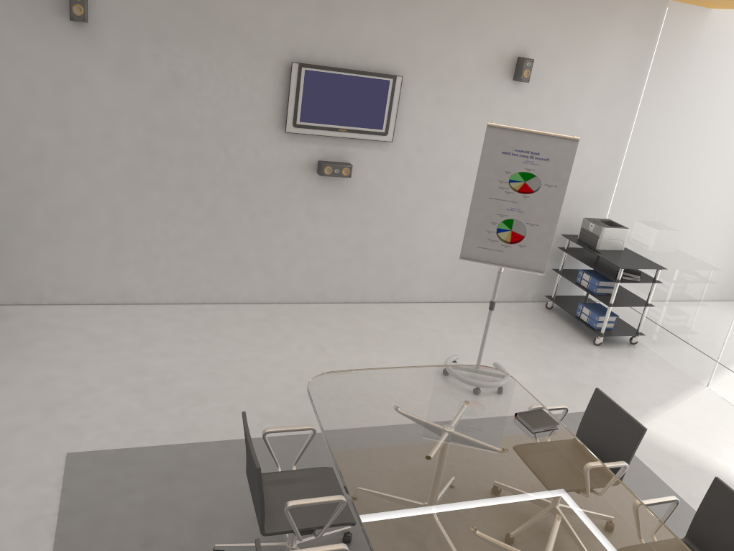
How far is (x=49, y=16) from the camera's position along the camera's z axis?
4.70 meters

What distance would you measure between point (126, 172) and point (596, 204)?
190 inches

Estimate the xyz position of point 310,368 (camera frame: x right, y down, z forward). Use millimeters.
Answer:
(-452, 750, 5137)

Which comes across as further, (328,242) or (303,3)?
(328,242)

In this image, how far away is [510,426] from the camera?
343 centimetres

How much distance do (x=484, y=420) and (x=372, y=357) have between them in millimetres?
2106

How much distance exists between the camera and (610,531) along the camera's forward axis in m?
2.77

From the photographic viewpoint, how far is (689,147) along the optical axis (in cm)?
606

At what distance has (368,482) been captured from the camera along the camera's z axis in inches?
112

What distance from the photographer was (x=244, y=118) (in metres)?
5.44

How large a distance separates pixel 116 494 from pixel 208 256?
265 centimetres

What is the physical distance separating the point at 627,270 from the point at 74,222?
16.7ft

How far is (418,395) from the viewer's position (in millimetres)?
3592

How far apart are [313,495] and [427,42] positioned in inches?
163

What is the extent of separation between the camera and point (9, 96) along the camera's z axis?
4.82 metres

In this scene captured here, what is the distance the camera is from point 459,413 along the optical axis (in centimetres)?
347

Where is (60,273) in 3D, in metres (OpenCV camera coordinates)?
(-2.61, -0.02, 5.44)

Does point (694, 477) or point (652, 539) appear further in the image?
point (694, 477)

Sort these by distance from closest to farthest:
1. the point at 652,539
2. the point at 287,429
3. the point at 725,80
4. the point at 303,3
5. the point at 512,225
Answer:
the point at 652,539 → the point at 287,429 → the point at 512,225 → the point at 303,3 → the point at 725,80

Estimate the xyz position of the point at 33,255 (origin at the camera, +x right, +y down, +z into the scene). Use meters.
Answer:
(-2.78, -0.16, 5.31)

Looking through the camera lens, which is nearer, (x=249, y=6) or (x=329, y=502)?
(x=329, y=502)

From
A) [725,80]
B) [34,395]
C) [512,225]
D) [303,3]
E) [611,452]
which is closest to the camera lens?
[611,452]

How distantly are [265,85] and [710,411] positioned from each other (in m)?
4.68
